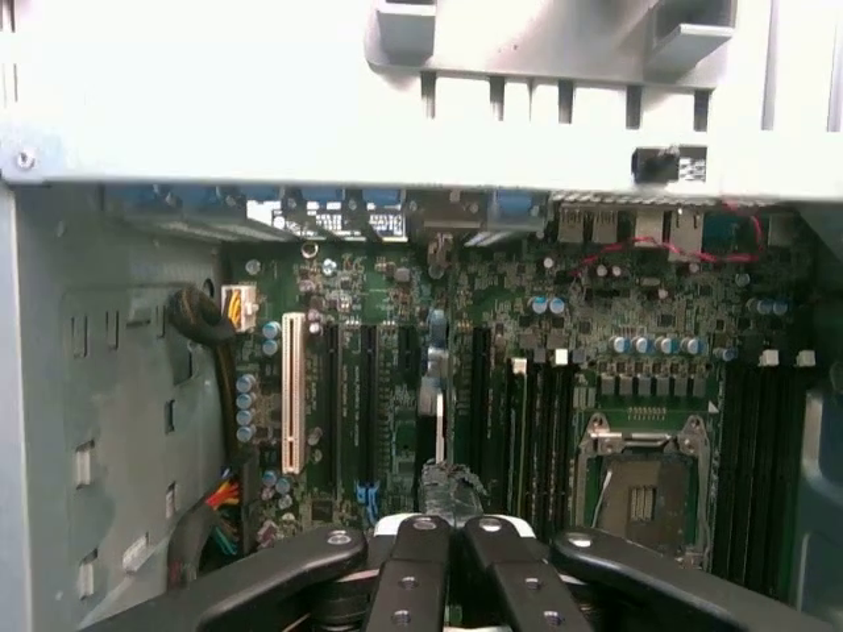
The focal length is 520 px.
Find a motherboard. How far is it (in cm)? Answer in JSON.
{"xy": [555, 361], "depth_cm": 27.2}
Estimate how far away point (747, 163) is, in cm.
13.5
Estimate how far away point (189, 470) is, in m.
0.25
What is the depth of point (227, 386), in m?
0.28
